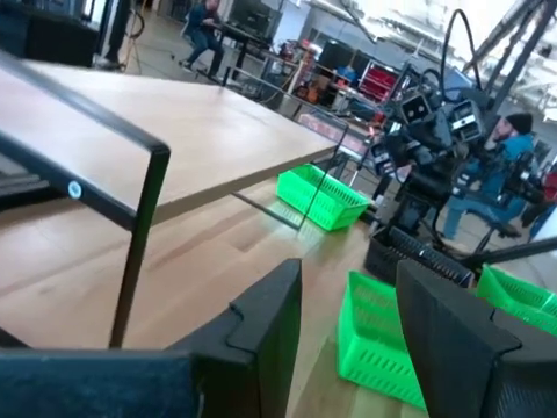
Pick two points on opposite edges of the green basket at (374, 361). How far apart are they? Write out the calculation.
Real span ~ 12.1 cm
Opposite edges: (350, 272), (382, 392)
Apparent span = sqrt((382 - 350)**2 + (392 - 272)**2) = 124 px
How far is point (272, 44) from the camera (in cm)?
323.8
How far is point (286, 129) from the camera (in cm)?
47.7
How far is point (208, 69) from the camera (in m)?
3.17
